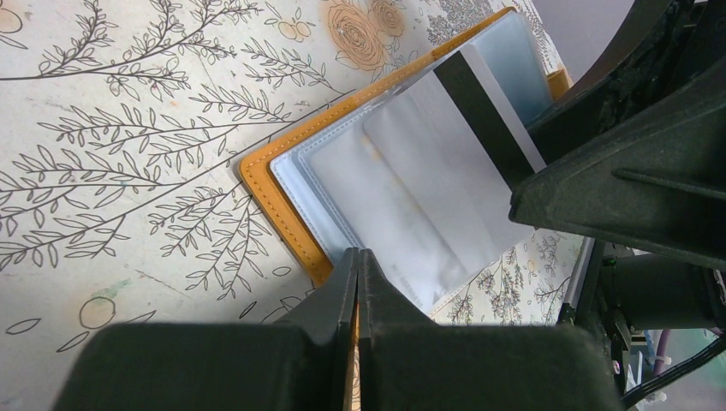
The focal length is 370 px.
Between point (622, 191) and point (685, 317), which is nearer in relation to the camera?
point (622, 191)

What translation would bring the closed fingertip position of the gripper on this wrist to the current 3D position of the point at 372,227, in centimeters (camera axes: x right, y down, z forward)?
(0.6, -1.1, 0.4)

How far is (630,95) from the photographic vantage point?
0.155 metres

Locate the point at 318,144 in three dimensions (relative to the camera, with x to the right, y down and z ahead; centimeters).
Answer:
(-1.8, -2.6, 14.8)

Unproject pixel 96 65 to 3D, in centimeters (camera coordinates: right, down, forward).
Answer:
(-8.6, -4.6, 11.6)

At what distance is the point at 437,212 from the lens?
16.0cm

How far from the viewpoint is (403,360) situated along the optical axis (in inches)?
1.26

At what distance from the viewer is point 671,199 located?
0.413 ft

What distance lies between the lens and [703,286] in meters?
0.267

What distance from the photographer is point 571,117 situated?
0.155 m

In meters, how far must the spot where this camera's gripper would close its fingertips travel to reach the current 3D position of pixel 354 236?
0.008

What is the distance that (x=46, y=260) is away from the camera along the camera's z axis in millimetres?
96

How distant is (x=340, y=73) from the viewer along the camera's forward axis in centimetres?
19.0

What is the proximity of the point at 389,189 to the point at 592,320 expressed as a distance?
230mm

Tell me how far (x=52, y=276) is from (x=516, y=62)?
0.663 ft

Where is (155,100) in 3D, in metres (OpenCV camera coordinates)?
(-0.072, -0.037, 0.125)

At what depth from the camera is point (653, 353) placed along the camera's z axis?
35.4 centimetres

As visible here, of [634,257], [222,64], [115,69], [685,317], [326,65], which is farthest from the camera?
[634,257]

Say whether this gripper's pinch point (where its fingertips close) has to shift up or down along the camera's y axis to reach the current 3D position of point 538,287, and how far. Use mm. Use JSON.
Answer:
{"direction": "down", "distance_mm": 36}

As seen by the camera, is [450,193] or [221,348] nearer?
[221,348]

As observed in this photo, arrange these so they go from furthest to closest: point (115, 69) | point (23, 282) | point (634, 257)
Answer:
point (634, 257) → point (115, 69) → point (23, 282)

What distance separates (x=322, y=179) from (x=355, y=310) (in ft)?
0.214

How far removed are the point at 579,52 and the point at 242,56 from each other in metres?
0.504

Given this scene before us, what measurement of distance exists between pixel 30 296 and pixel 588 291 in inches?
13.43

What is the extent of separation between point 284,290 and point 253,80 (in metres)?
0.088

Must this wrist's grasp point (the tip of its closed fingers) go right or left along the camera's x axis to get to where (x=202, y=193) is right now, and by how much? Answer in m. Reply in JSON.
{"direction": "left", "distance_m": 0.054}
